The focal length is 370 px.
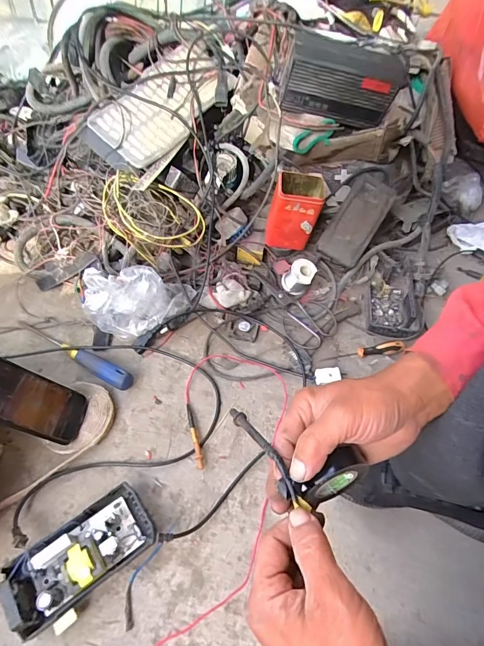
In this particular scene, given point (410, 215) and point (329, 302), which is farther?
point (410, 215)

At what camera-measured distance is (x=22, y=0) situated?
873mm

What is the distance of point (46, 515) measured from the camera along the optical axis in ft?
1.644

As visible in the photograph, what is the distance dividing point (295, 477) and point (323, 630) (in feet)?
0.315

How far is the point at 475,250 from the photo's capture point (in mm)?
805

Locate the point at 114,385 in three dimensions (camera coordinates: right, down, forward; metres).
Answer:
(-0.205, 0.100, 0.596)

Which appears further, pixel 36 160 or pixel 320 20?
pixel 36 160

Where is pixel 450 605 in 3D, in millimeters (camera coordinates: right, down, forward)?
(267, 360, 472)

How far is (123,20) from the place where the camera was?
0.665 meters

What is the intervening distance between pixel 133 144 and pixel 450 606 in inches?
33.11

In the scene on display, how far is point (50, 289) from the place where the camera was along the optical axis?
0.713 metres

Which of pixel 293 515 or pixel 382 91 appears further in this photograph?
pixel 382 91

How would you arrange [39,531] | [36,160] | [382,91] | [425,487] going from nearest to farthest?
[425,487] → [39,531] → [382,91] → [36,160]

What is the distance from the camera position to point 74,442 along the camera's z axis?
54.7cm

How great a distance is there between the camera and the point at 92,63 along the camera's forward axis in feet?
2.257

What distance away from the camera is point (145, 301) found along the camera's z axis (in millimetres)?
654

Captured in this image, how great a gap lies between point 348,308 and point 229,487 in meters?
0.394

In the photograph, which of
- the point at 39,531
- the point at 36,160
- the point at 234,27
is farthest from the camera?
the point at 36,160

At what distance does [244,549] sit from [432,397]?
338 millimetres

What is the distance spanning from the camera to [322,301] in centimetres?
75.8

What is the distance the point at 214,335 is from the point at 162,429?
19.1 centimetres

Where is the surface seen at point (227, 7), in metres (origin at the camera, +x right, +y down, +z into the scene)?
(-0.029, -0.622, 0.729)

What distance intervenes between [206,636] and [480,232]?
89.4 cm
